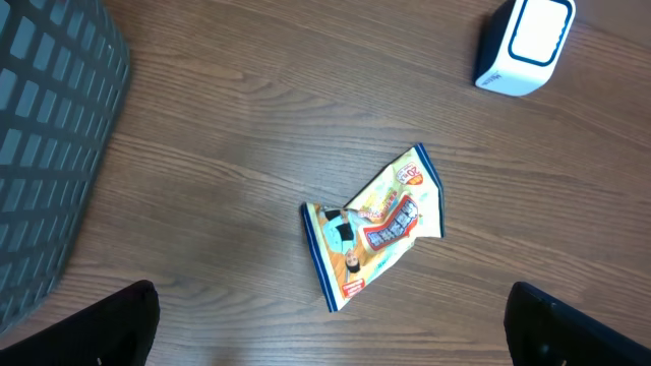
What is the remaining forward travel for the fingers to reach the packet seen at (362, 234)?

~280 millimeters.

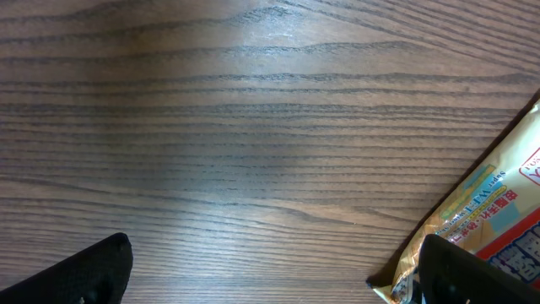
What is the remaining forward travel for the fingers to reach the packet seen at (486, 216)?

~110 millimeters.

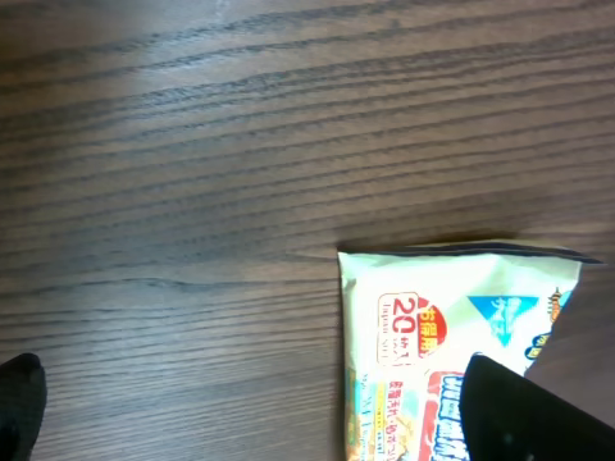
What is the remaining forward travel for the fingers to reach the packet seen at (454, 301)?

~105 millimeters.

